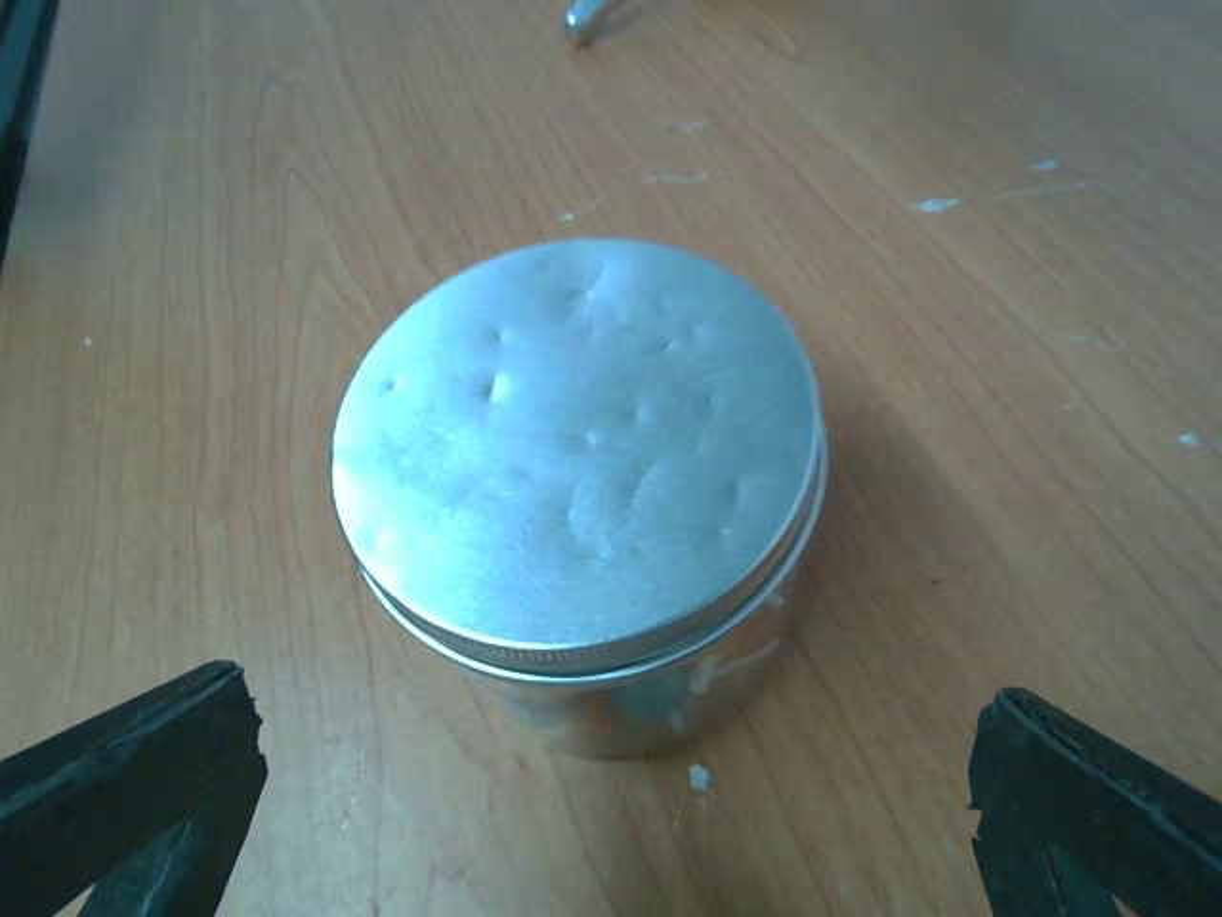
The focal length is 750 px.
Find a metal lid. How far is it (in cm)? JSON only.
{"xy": [579, 438], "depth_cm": 12.2}
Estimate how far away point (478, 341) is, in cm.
13.5
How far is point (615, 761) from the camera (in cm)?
15.6
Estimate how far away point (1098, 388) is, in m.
0.188
